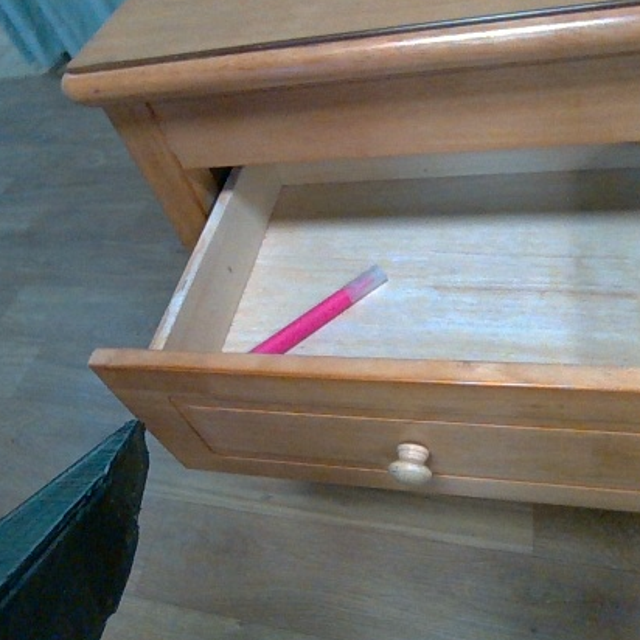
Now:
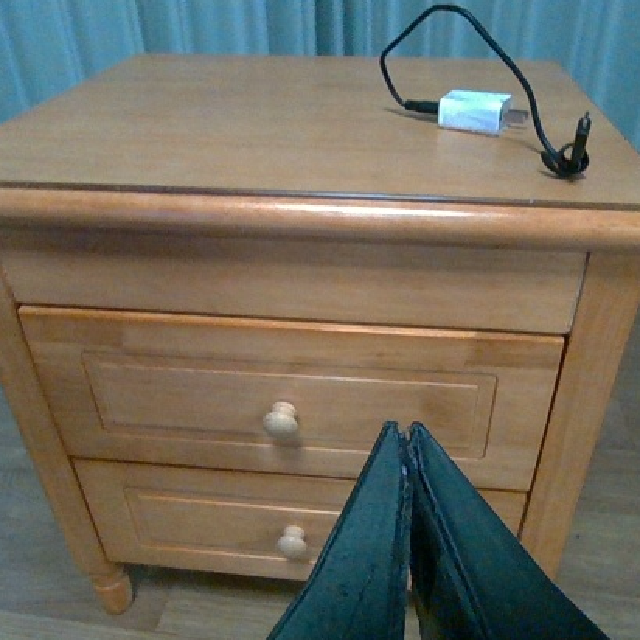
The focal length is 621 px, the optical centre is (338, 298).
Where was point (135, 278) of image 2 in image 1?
[287, 133]
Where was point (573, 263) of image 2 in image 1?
out of view
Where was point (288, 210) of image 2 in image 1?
[431, 44]
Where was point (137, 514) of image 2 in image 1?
hidden
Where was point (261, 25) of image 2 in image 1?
out of view
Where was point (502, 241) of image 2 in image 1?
out of view
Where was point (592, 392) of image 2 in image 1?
out of view
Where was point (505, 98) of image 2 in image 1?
out of view
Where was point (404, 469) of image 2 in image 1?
on the gripper
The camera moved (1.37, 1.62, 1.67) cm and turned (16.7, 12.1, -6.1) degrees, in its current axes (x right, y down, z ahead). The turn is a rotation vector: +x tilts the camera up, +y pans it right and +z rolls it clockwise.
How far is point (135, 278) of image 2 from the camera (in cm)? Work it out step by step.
In image 1: (287, 133)
Lens distortion: small
Without the rotation = (287, 133) rotated by (-16.7, -12.1, 6.1) degrees = (163, 304)
Shift in x = 163 - 135 = 28 px
Pixels from centre = 163 - 338 = -175 px
Depth = (focal length · move right - pixels from centre · move ahead) / shift = (621 · 1.37 - (-175) · 1.67) / 28 = (850.77 - (-292.25)) / 28 = 1143.02 / 28 = 40.8 cm
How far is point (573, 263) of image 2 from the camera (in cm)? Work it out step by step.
In image 1: out of view, so can't triangulate
Depth by eye ≈ 36.4 cm
